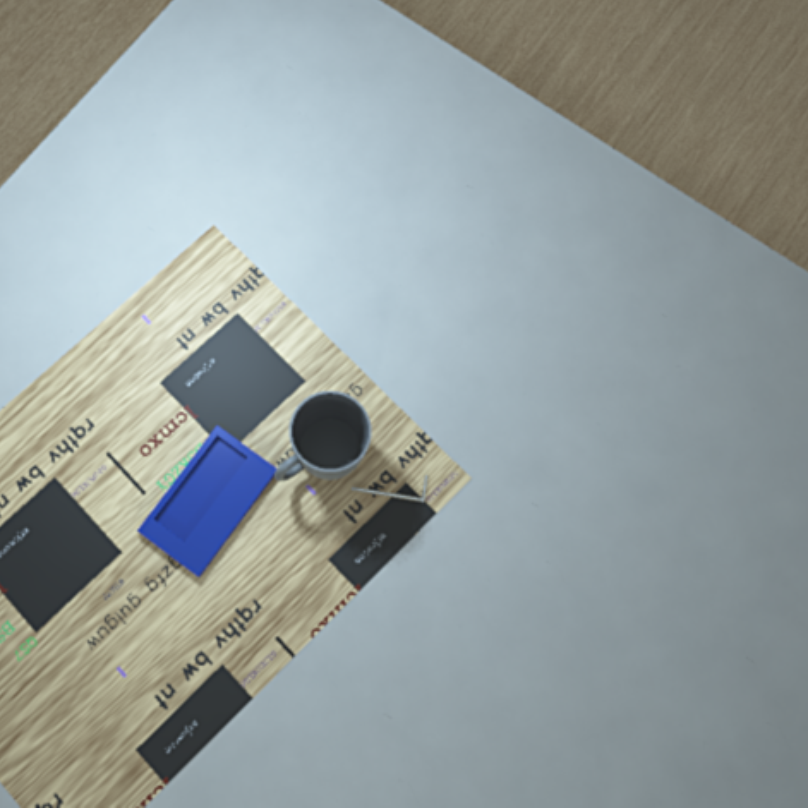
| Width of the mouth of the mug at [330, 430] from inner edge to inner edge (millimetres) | 79 |
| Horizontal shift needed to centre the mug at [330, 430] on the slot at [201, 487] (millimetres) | 152 |
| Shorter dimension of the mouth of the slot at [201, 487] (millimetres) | 43 |
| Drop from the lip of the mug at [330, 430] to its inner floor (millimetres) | 101 |
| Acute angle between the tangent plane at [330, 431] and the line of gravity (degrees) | 90 |
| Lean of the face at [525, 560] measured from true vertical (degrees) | 90 |
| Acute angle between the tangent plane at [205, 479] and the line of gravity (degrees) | 90 |
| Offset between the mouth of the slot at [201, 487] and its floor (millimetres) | 8 |
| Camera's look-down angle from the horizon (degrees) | 76 |
